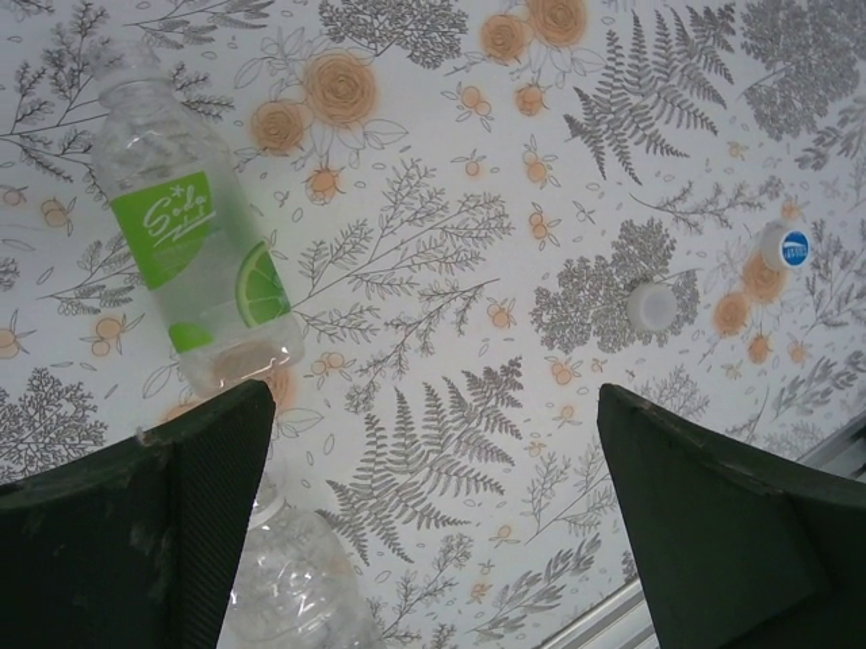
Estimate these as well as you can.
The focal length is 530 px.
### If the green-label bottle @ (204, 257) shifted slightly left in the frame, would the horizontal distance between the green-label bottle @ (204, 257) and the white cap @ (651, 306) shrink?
no

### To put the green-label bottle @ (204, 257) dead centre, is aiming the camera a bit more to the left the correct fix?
yes

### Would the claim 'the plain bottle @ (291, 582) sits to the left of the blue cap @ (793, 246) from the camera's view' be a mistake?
no

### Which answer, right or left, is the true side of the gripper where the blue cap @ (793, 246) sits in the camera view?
right

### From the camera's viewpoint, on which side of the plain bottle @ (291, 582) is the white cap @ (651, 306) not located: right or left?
left

